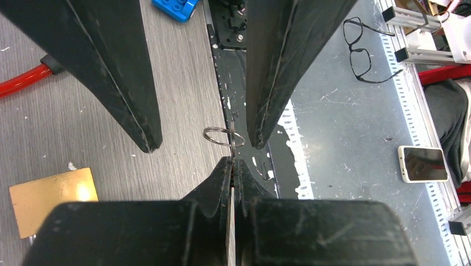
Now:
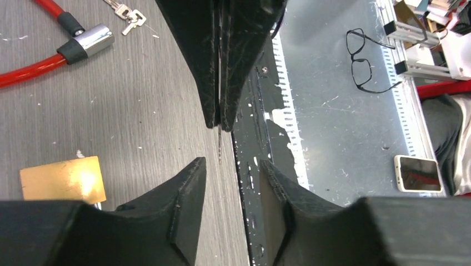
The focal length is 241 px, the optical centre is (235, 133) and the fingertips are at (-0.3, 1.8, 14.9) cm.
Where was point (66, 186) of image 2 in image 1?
[58, 200]
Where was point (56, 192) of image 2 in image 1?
[48, 207]
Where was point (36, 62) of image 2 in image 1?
[20, 74]
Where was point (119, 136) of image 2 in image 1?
[111, 145]
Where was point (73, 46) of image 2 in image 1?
[57, 56]
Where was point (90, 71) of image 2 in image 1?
[78, 80]
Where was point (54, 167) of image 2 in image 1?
[44, 182]
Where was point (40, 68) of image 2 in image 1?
[25, 80]
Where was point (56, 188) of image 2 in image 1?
[48, 204]
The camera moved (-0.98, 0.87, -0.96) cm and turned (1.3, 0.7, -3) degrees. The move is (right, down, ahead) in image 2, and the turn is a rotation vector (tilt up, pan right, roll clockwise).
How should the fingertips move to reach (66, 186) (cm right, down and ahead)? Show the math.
Same point in image 1: (58, 200)
Lens distortion: small
With the camera's turn undone = (58, 200) rotated by (-1.3, -0.7, 3) degrees = (49, 197)
Parallax in x = 49 - 66 = -17 px
Pixels from centre = 49 - 235 = -186 px
Depth = (focal length × move right - pixels from centre × move ahead) / parallax = (241 × (-0.98) - (-186) × (-0.96)) / (-17) = (-236.18 - 178.56) / (-17) = -414.74 / (-17) = 24.4 cm
Right of the camera ≈ -17.4 cm
Down from the camera ≈ 5.4 cm
From the fingertips = (right, down, depth) - fingertips = (-17.4, 5.4, 24.4) - (-0.3, 1.8, 14.9) = (-17.1, 3.6, 9.5) cm
Would closing now pinch that exact spot? no
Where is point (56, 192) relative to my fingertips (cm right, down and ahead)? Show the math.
Same point in image 1: (48, 207)
Lens distortion: small
With the camera's turn undone = (48, 207) rotated by (-1.3, -0.7, 3) degrees = (38, 204)
Parallax in x = 38 - 56 = -18 px
Pixels from centre = 38 - 235 = -197 px
Depth = (focal length × move right - pixels from centre × move ahead) / parallax = (241 × (-0.98) - (-197) × (-0.96)) / (-18) = (-236.18 - 189.12) / (-18) = -425.3 / (-18) = 23.6 cm
Right of the camera ≈ -17.8 cm
Down from the camera ≈ 5.8 cm
From the fingertips = (right, down, depth) - fingertips = (-17.8, 5.8, 23.6) - (-0.3, 1.8, 14.9) = (-17.5, 4.0, 8.7) cm
Would closing now pinch that exact spot? no
